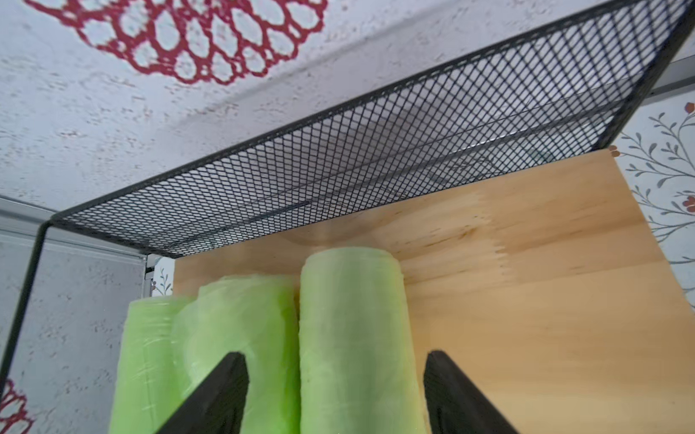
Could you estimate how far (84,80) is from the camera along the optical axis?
21.6 cm

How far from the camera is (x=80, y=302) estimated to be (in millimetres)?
419

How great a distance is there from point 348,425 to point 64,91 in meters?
0.31

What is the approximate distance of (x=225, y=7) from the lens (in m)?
0.19

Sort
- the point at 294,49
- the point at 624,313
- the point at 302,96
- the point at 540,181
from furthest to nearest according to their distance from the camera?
the point at 302,96, the point at 294,49, the point at 540,181, the point at 624,313

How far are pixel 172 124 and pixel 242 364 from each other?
0.857 ft

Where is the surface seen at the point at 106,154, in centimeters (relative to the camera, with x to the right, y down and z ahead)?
(-25.7, -6.3, 29.7)

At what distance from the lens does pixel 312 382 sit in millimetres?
118

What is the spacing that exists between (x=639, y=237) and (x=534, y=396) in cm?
7.9

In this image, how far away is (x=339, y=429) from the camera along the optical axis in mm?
106

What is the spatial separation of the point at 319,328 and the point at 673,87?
407 millimetres

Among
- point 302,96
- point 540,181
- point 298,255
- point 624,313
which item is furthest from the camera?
point 302,96

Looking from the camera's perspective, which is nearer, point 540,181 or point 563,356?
point 563,356

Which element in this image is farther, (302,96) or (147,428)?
(302,96)

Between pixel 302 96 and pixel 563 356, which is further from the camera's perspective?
pixel 302 96

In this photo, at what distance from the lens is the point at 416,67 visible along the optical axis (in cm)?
25.5

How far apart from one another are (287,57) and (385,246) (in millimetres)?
166

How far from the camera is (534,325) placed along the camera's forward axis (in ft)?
0.42

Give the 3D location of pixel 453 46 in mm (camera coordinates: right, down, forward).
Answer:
(90, -138, 241)

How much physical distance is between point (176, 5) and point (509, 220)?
23.7 centimetres

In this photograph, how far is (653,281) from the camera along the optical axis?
0.12 m

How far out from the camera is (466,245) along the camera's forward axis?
0.15m

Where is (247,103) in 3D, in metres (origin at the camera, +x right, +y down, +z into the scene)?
(-0.094, -0.100, 0.263)
